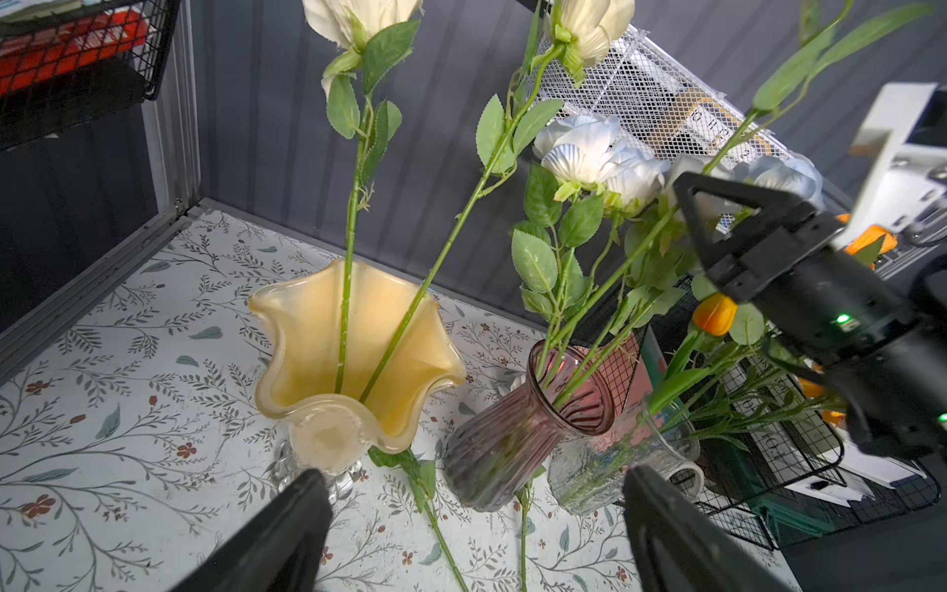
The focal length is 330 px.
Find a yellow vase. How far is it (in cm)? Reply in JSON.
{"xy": [337, 426], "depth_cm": 21.3}
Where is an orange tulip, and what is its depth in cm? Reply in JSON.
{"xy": [715, 313], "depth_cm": 35.0}
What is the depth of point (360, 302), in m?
0.284
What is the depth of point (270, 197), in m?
0.564
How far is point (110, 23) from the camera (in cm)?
18.6
